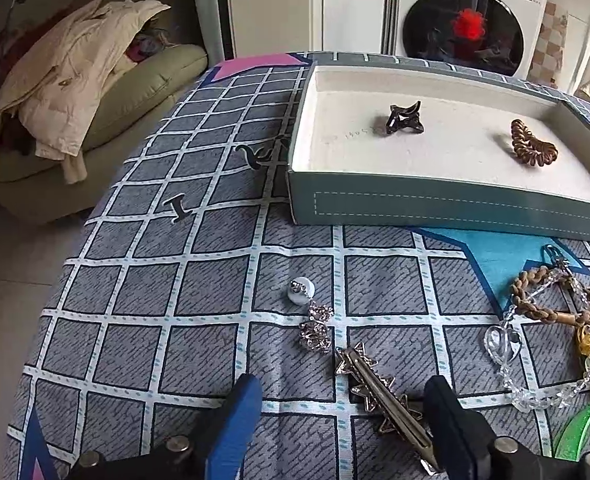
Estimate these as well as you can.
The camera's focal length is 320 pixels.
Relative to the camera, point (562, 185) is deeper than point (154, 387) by 2.7 in.
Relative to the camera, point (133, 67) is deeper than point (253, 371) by 27.4 in.
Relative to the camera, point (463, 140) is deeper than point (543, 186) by 1.7 in.
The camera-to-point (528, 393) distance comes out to 3.9 in.
